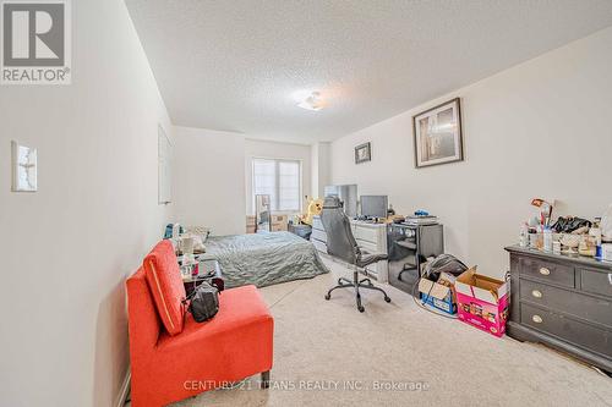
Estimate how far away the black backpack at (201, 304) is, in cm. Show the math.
Edge pixels: (203, 281), (203, 322)
Actual span ≈ 26.1 cm
Apparent span = 322 - 281 = 41 px
Focal length ≈ 230 px
Depth = focal length · actual span / apparent span = 230 · 26.1 / 41 = 146.4 cm
